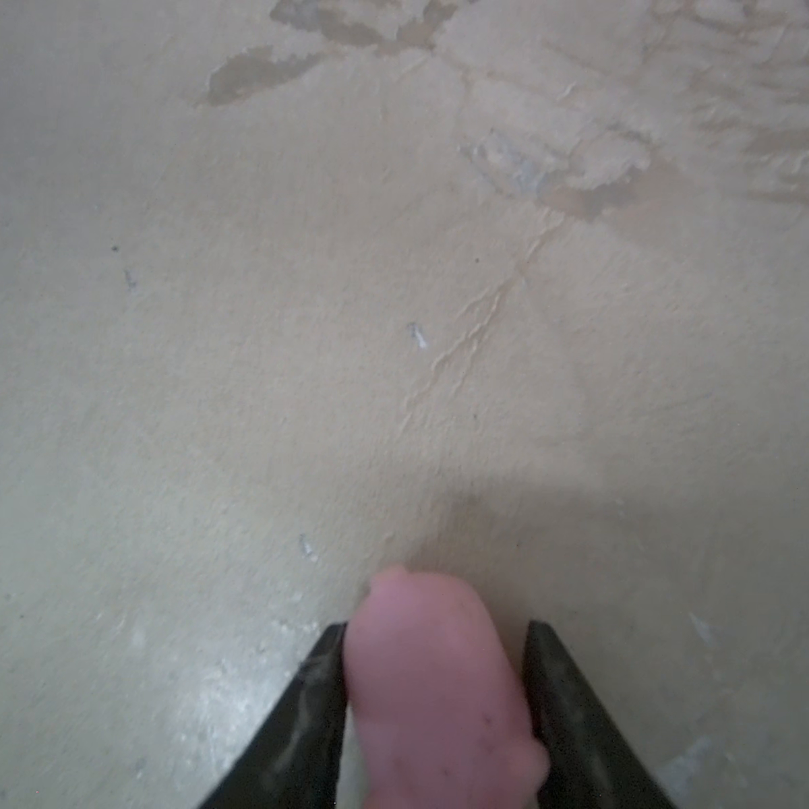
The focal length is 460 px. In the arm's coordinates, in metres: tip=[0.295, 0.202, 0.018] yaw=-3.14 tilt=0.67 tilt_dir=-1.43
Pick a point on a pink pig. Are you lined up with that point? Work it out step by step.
Pink pig: pixel (429, 686)
Where the gripper would land if lowered vertically: (432, 658)
Offset right in the picture ≈ 0.001 m
Offset up in the picture ≈ 0.000 m
Picture right, in the arm's axes = (cos(yaw), sin(yaw)) = (cos(-3.14), sin(-3.14)) = (-1.000, -0.002)
Picture up, in the arm's axes = (-sin(yaw), cos(yaw)) = (0.002, -1.000)
Move = offset right · picture right + offset up · picture up = 0.001 · (-1.000, -0.002) + 0.000 · (0.002, -1.000) = (-0.001, 0.000) m
Goal = tip + move = (0.295, 0.202) + (-0.001, 0.000) = (0.294, 0.202) m
Distance to move = √((-0.001)² + 0.000²) = 0.001 m
Lined up (within 0.02 m)? 0.001 < 0.02, so yes
